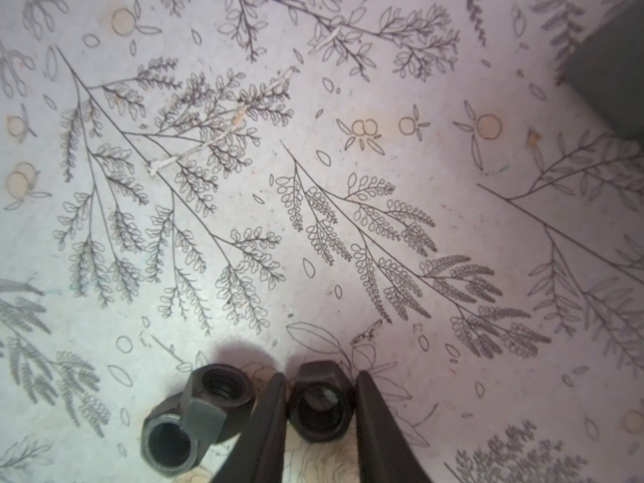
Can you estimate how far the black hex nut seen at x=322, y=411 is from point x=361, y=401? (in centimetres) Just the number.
2.0

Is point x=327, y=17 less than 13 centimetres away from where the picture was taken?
yes

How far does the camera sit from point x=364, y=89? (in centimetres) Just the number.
9.4

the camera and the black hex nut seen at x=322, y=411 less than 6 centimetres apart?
no

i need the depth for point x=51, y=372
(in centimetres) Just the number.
10.5

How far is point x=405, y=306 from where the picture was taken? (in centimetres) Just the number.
9.7

